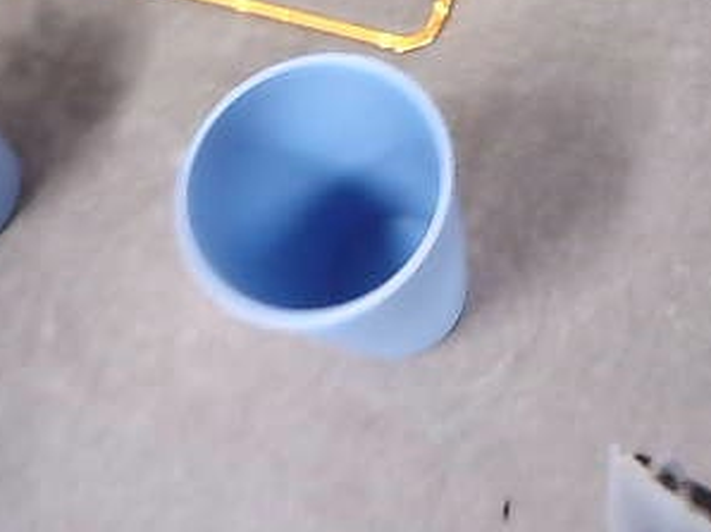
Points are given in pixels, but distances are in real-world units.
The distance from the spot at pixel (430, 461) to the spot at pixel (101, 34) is ten inches.
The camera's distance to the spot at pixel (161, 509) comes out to sixteen inches.
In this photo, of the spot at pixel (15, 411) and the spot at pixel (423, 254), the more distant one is the spot at pixel (15, 411).
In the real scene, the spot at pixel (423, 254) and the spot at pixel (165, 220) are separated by seven inches, point to point.
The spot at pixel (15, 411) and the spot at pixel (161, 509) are three inches apart.
